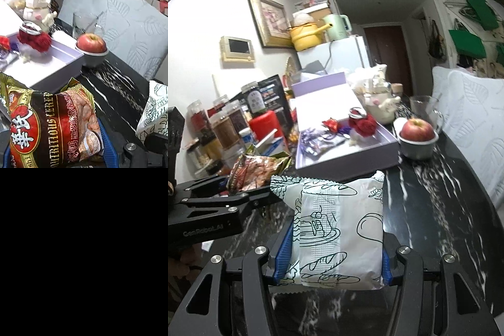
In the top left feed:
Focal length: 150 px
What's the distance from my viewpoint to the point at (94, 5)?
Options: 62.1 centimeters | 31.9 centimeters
62.1 centimeters
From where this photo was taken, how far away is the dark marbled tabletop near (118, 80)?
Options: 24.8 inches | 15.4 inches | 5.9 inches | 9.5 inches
15.4 inches
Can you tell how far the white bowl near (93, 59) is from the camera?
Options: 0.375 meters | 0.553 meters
0.375 meters
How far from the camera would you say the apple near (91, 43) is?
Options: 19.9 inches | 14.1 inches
14.1 inches
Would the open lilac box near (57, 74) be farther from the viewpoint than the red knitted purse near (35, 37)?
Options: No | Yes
No
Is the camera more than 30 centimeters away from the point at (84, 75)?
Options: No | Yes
Yes
